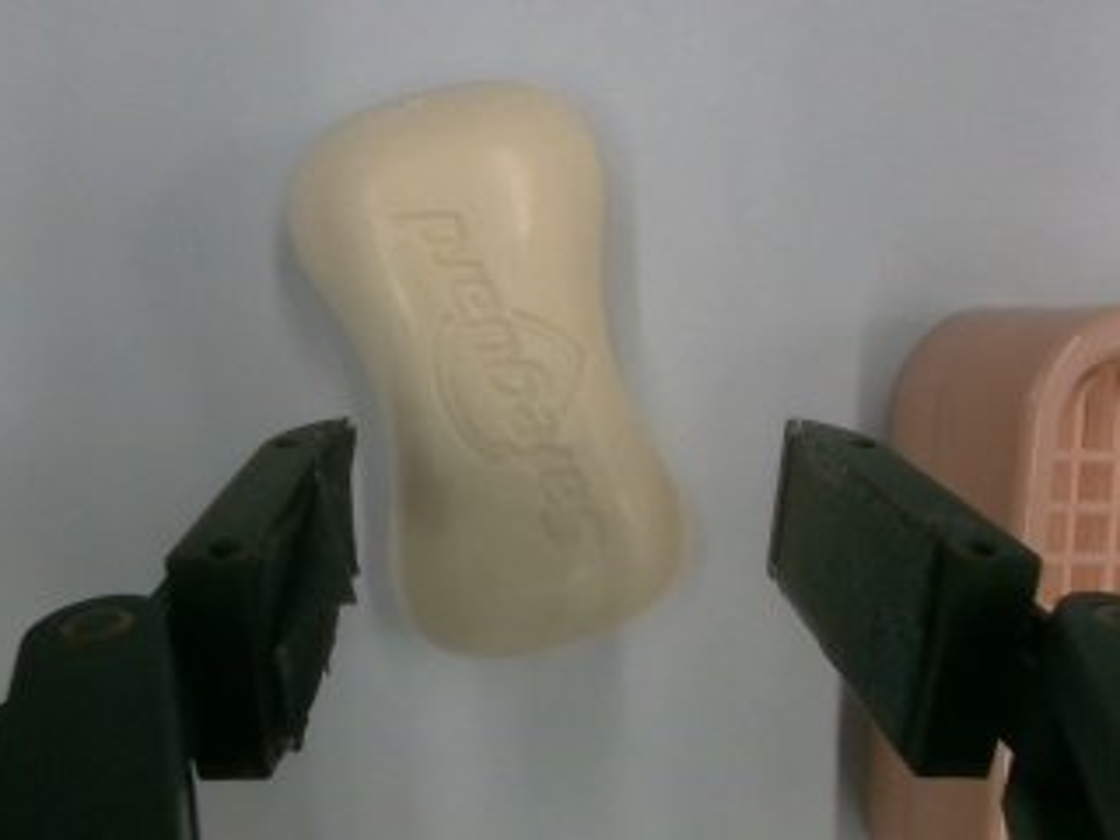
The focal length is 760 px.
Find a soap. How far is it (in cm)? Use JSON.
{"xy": [449, 194], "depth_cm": 12.0}
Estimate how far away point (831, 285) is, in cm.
15.0
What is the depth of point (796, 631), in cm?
16.0
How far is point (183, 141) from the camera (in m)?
0.13
